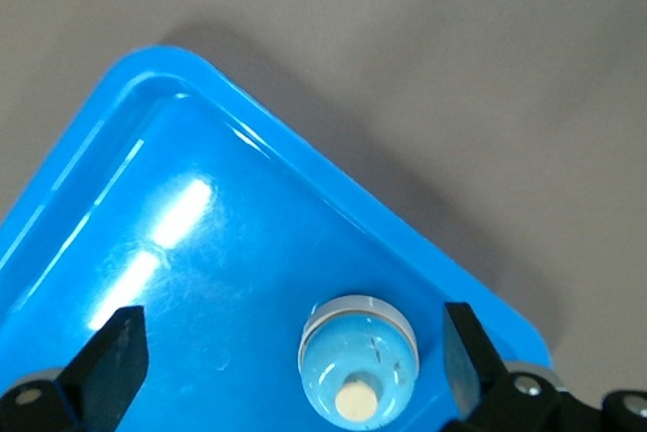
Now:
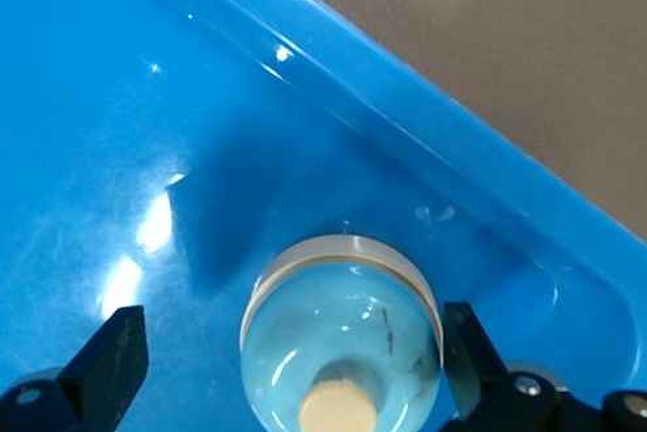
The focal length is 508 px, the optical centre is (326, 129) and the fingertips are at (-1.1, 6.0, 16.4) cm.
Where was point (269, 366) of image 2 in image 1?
[318, 372]
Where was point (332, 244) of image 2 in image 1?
[356, 301]
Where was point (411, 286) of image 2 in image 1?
[400, 329]
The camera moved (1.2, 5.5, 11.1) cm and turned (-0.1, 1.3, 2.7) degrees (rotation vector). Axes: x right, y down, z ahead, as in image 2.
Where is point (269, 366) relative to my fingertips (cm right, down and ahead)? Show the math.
In image 1: (318, 372)
Lens distortion: small
Corrected for the turn = (318, 372) rotated by (0.1, -1.3, -2.7) degrees = (318, 371)
Disparity in x = 318 − 269 = 49 px
Pixels from centre = 318 − 326 = -8 px
Depth = (focal length × move right − pixels from centre × move ahead) ÷ disparity = (508 × 1.2 − (-8) × 11.1) ÷ 49 = (609.6 − (-88.8)) ÷ 49 = 698.4 ÷ 49 = 14.3 cm
Right of the camera = (x − centre x) × depth ÷ focal length = (269 − 326) × 14.3 ÷ 508 = -1.6 cm
Down from the camera = (y − centre y) × depth ÷ focal length = (366 − 129) × 14.3 ÷ 508 = 6.7 cm
Offset = (right, down, depth) − fingertips = (-1.6, 6.7, 14.3) − (-1.1, 6.0, 16.4) = (-0.5, 0.7, -2.1) cm
Between the fingers? yes
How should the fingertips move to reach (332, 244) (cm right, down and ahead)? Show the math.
In image 1: (356, 301)
Lens distortion: small
Corrected for the turn = (356, 301) rotated by (0.1, -1.3, -2.7) degrees = (352, 298)
Disparity in y = 298 − 244 = 54 px
Pixels from centre = 298 − 129 = 169 px
Depth = (focal length × move down − pixels from centre × move ahead) ÷ disparity = (508 × 5.5 − 169 × 11.1) ÷ 54 = (2794 − 1875.9) ÷ 54 = 918.1 ÷ 54 = 17.0 cm
Right of the camera = (x − centre x) × depth ÷ focal length = (332 − 326) × 17.0 ÷ 508 = 0.2 cm
Down from the camera = (y − centre y) × depth ÷ focal length = (244 − 129) × 17.0 ÷ 508 = 3.8 cm
Offset = (right, down, depth) − fingertips = (0.2, 3.8, 17.0) − (-1.1, 6.0, 16.4) = (1.3, -2.2, 0.6) cm
Between the fingers? no
